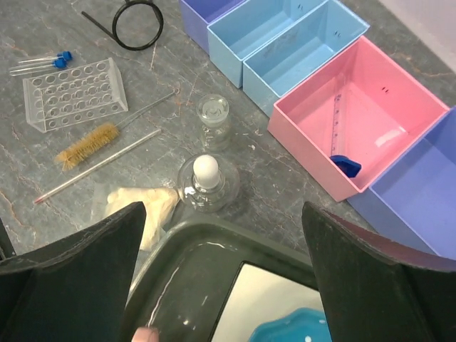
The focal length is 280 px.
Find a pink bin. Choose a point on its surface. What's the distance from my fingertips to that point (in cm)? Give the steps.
Where the fingertips would meet: pixel (223, 210), depth ≈ 14.9 cm
Pink bin: pixel (390, 110), depth ≈ 41.6 cm
Forward = object depth − fingertip depth = 41.6 − 14.9 = 26.7 cm
Right of the fingertips ≈ 24.8 cm
Down from the fingertips ≈ -11.2 cm
Total distance = √(forward² + right² + down²) = √(26.7² + 24.8² + (-11.2)²) = 38.1 cm
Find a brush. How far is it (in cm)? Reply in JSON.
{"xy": [105, 133], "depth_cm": 39.9}
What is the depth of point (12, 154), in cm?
40.7
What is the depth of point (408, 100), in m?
0.379
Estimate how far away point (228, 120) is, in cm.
34.3
